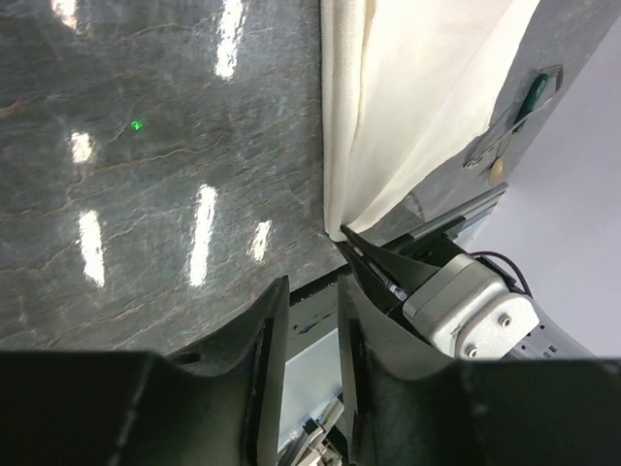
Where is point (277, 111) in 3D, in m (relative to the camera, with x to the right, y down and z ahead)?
(-0.020, -0.062, 0.192)

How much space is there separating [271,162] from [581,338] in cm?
83.1

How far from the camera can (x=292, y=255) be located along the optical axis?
0.991ft

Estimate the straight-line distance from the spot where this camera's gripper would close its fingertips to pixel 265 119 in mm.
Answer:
90

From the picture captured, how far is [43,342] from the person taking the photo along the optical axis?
0.178 meters

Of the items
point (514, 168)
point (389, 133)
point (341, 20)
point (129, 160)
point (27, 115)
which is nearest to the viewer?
point (27, 115)

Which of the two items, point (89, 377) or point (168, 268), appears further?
point (168, 268)

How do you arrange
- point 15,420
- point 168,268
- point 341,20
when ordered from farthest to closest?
point 168,268 → point 341,20 → point 15,420

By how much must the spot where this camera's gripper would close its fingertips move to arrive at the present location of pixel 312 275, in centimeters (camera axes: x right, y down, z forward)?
(-0.1, 1.9, 20.6)

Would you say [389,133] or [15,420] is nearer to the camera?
[15,420]

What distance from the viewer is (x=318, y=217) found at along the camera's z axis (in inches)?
11.57

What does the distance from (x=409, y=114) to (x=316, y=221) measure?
107mm

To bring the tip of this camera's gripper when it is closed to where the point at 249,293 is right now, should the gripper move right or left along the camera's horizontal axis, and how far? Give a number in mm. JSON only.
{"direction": "left", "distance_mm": 19}

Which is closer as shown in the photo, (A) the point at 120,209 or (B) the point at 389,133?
(A) the point at 120,209

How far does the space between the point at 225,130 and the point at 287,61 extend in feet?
0.142

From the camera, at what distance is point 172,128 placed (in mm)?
157

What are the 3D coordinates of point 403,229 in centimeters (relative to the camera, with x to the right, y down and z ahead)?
(10.6, -0.6, 46.4)

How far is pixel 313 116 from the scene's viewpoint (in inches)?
8.42

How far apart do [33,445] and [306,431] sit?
85.4 cm

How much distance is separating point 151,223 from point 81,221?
3.2cm

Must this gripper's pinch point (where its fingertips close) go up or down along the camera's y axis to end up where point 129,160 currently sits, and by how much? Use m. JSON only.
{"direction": "up", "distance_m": 0.048}

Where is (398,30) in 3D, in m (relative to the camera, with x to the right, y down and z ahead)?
(0.046, -0.115, 0.213)

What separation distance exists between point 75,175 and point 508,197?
0.809 metres

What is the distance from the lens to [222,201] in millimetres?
205

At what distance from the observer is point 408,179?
35.9 cm

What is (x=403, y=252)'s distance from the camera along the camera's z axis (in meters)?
0.508

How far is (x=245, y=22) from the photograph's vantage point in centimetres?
14.9
